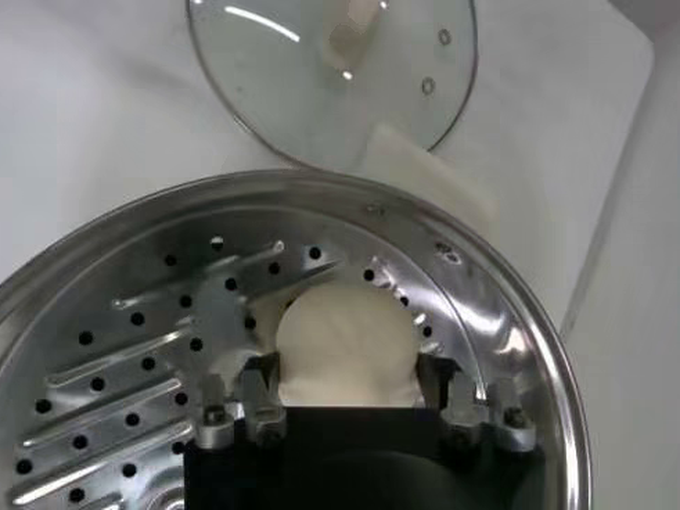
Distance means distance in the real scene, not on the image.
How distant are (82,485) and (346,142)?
323 mm

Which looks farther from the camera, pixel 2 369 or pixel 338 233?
pixel 338 233

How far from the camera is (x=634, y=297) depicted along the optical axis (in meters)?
0.453

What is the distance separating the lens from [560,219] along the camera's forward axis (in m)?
0.503

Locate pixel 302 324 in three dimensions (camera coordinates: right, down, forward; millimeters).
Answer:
(-19, 36, 231)

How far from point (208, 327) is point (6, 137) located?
241 millimetres

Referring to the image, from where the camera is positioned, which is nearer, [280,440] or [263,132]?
[280,440]

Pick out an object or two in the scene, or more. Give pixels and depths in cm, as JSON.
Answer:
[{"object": "steamed baozi", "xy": [344, 347], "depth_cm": 22.8}, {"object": "steamer", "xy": [101, 347], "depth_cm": 21.4}, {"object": "cover", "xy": [330, 63], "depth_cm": 41.1}]

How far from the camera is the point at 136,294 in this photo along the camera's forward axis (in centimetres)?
22.2

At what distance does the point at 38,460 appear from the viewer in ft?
0.663

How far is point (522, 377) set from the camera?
24.3 cm

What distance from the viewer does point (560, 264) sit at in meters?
0.502

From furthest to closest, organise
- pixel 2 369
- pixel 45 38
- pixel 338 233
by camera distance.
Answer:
1. pixel 45 38
2. pixel 338 233
3. pixel 2 369

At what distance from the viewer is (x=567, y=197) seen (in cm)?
50.6

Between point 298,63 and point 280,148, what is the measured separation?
8.0 cm

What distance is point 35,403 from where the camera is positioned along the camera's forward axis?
20.1 centimetres

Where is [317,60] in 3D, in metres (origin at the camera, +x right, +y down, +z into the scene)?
(-0.020, -0.176, 0.409)

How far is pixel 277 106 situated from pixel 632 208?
39.9 centimetres
